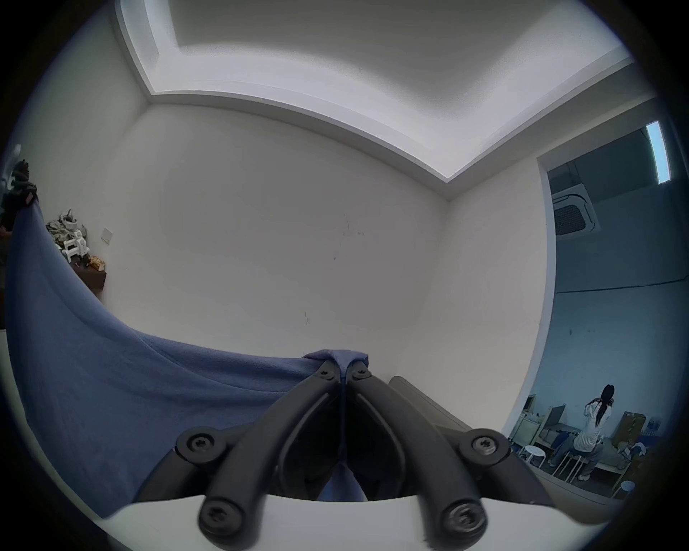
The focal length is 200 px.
Looking at this photo, what's the depth of the spot at pixel (500, 191) in meters? Answer: approximately 0.910 m
Looking at this photo, what's the depth of the spot at pixel (221, 348) in meters? Answer: approximately 1.018 m
Looking at this photo, what's the depth of the spot at pixel (511, 255) in meters? Answer: approximately 0.740 m
